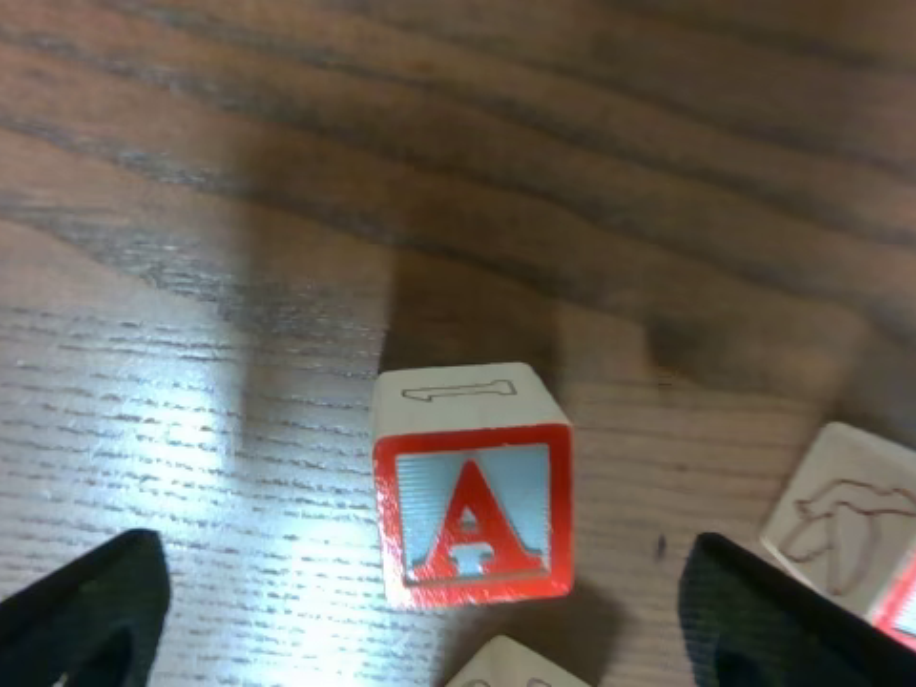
### Should the numbered block at column 472, row 428 go down or up in the frame in order to reach the cube at column 895, row 535?
A: up
B: down
B

### Robot gripper fingers open to 0.01 m: is the numbered block at column 472, row 428 narrow enough to fit between them?
A: No
B: Yes
A

### To place the cube at column 895, row 535 at the numbered block at column 472, row 428, which direction across the image would it travel, left or right?
A: right
B: left
B

